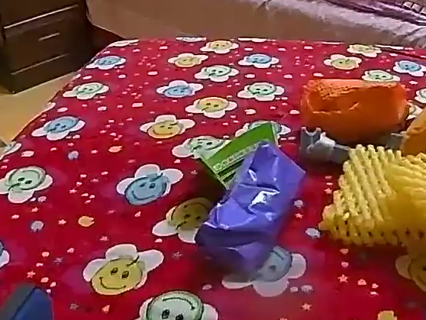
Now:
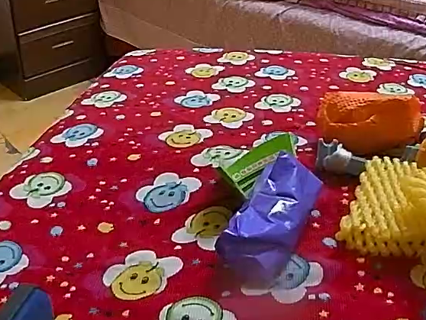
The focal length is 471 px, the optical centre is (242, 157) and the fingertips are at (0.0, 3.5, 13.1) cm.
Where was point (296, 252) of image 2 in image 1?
[278, 243]
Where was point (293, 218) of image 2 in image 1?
[275, 209]
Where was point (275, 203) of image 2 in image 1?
[257, 194]
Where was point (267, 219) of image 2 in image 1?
[248, 210]
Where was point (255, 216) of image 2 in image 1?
[236, 207]
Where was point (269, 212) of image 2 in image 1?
[250, 203]
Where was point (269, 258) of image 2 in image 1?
[250, 250]
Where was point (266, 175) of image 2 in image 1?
[248, 165]
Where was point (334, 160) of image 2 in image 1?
[318, 148]
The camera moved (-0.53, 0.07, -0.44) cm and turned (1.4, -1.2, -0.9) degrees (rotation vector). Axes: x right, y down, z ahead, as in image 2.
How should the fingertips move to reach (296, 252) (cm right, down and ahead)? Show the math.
In image 1: (278, 243)
Lens distortion: small
With the camera's turn undone = (278, 243) rotated by (-1.4, 1.2, 0.9) degrees = (287, 256)
Parallax in x = 287 − 296 = -9 px, too small to triangulate
Estimated depth ≈ 25.0 cm
Right of the camera = (x − centre x) × depth / focal length = (296 − 242) × 25.0 / 471 = 2.9 cm
Down from the camera = (y − centre y) × depth / focal length = (252 − 157) × 25.0 / 471 = 5.0 cm
From the fingertips = (right, down, depth) − fingertips = (2.9, 5.0, 25.0) − (0.0, 3.5, 13.1) = (2.9, 1.5, 11.9) cm
Between the fingers? no
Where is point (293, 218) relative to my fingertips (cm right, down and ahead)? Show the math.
In image 1: (275, 209)
Lens distortion: small
With the camera's turn undone = (275, 209) rotated by (-1.4, 1.2, 0.9) degrees = (284, 221)
Parallax in x = 284 − 293 = -9 px, too small to triangulate
Estimated depth ≈ 24.7 cm
Right of the camera = (x − centre x) × depth / focal length = (293 − 242) × 24.7 / 471 = 2.7 cm
Down from the camera = (y − centre y) × depth / focal length = (218 − 157) × 24.7 / 471 = 3.2 cm
From the fingertips = (right, down, depth) − fingertips = (2.7, 3.2, 24.7) − (0.0, 3.5, 13.1) = (2.7, -0.3, 11.6) cm
Between the fingers? no
